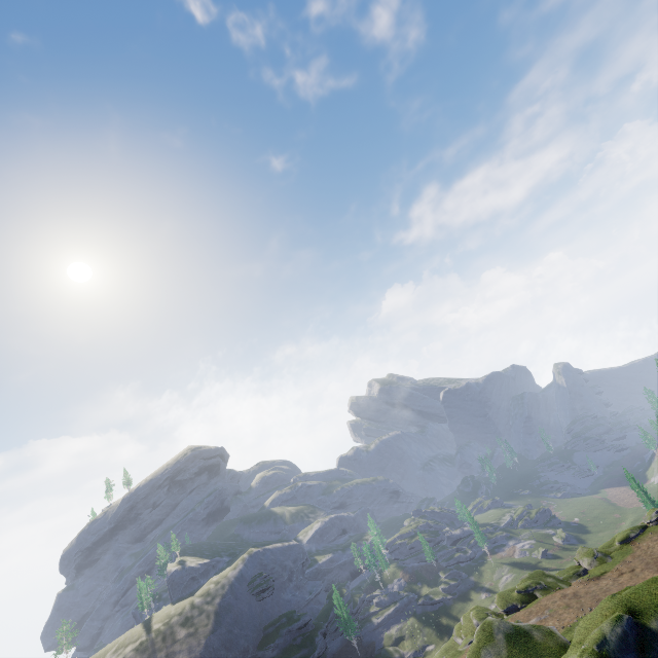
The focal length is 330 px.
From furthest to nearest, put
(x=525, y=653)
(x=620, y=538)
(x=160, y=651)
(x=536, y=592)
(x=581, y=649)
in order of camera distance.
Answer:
(x=160, y=651) > (x=620, y=538) > (x=536, y=592) > (x=525, y=653) > (x=581, y=649)

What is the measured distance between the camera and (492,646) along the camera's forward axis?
30109 mm

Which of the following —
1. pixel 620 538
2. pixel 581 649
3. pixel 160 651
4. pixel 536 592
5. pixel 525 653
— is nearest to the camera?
pixel 581 649

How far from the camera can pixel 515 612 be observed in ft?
151

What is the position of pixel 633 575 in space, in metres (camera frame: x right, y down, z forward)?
(41.61, 33.61, 44.91)

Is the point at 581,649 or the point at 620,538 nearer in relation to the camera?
the point at 581,649

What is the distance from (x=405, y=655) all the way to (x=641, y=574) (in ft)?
198

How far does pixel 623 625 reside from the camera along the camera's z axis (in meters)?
25.0

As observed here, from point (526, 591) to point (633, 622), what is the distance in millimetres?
27537

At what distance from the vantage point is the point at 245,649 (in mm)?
78125

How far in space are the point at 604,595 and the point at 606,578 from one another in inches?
246

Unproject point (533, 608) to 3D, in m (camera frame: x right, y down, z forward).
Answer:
(27.39, 37.46, 44.16)

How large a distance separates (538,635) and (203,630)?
82011 millimetres

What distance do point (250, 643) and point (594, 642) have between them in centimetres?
8513

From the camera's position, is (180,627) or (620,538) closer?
(620,538)

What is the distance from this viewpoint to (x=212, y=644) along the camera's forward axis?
251 ft

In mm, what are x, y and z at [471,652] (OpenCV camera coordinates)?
(13147, 29853, 30375)

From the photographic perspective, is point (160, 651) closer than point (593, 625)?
No

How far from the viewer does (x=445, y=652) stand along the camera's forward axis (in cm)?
5991

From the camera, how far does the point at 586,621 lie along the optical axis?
27.4 metres

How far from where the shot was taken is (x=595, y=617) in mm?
26984

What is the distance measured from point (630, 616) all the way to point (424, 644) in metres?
75.4

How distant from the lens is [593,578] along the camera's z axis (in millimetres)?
47062
